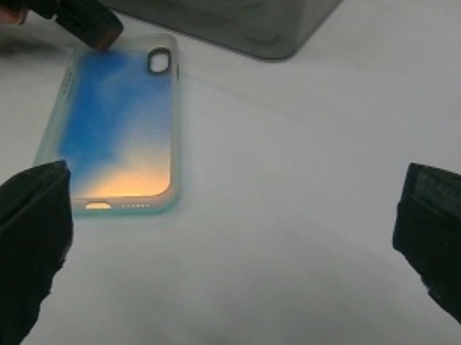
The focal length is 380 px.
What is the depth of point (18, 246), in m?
0.07
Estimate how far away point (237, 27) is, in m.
0.30
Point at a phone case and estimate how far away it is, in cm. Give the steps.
Pixel: (113, 125)
Opposite edges: (49, 124), (177, 124)
Apparent size = 177 − 49 = 128 px
Real size ≈ 7.8 cm
Distance from the camera = focal length × real size ÷ apparent size = 380 × 7.8 ÷ 128 = 23.2 cm
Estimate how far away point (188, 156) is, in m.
0.21
